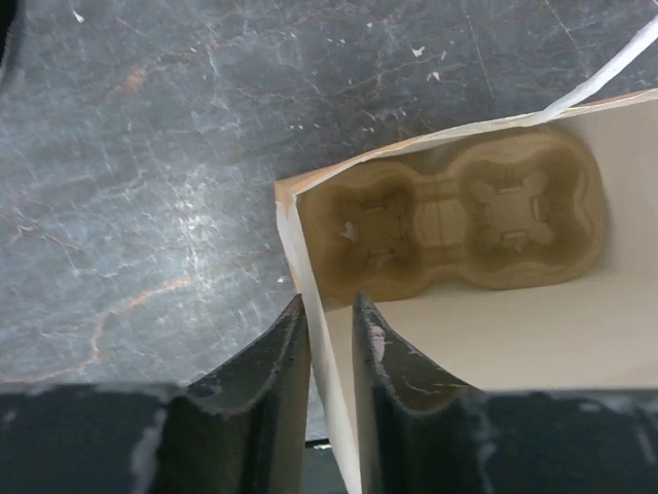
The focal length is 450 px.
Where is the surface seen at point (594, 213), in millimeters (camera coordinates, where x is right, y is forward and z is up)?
(174, 287, 22)

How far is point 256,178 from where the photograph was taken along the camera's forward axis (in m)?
0.376

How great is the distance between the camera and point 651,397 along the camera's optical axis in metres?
0.033

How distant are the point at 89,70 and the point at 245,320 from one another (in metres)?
0.236

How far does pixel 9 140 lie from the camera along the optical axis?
346mm

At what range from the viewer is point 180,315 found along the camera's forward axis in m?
0.388

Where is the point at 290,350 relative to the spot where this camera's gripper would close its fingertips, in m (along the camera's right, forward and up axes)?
(-0.009, -0.051, -0.004)

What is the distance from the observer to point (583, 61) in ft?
1.296

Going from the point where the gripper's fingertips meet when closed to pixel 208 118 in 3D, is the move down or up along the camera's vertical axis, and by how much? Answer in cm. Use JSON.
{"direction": "up", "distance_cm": 12.3}

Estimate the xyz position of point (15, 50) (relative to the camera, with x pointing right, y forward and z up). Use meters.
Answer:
(-0.236, 0.336, 0.148)

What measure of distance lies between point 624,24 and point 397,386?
0.466 metres

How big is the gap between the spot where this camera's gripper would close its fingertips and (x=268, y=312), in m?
0.257

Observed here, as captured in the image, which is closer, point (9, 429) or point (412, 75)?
point (9, 429)

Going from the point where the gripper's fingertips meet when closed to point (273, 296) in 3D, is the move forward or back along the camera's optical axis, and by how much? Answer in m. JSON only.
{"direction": "forward", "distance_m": 0.247}

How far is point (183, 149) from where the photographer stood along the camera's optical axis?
36.4cm

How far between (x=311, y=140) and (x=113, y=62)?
16.4 cm

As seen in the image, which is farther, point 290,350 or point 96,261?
point 96,261

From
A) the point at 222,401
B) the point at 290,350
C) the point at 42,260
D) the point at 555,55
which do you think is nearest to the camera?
the point at 222,401

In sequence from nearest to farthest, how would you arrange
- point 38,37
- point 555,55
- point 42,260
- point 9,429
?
point 9,429, point 38,37, point 42,260, point 555,55

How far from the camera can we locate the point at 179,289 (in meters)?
0.384

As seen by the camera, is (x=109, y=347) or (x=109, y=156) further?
(x=109, y=347)

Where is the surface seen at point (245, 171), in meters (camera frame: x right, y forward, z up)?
(-0.070, 0.373, 0.063)

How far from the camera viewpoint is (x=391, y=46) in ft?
1.218

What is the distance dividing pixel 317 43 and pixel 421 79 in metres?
0.093

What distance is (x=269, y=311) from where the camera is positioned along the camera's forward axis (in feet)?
1.304

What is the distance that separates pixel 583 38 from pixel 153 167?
15.39 inches

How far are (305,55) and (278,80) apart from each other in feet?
0.101
